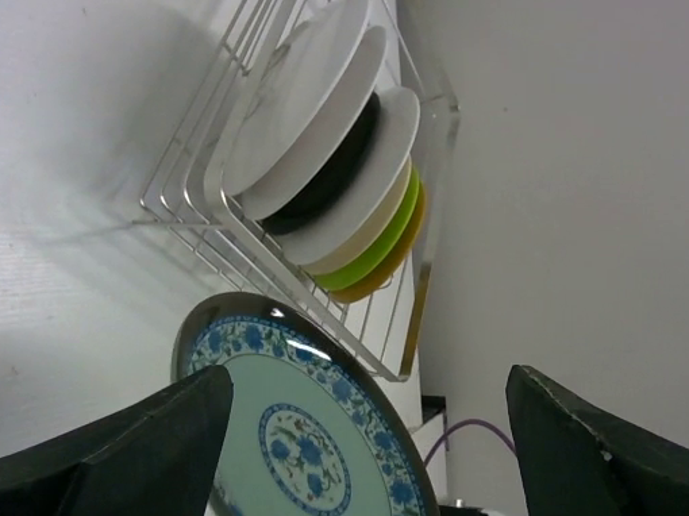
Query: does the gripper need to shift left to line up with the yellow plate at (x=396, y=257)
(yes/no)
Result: no
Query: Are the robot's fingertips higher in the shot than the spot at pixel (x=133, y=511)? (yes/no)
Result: Yes.
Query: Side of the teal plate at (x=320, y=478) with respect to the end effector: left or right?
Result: In the photo, the teal plate at (x=320, y=478) is found to the left of the gripper.
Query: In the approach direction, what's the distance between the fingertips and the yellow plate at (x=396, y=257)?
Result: The gripper's remaining advance to be level with the yellow plate at (x=396, y=257) is 24.3 centimeters.
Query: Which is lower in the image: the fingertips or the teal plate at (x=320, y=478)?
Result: In the image, the teal plate at (x=320, y=478) appears lower than the fingertips.
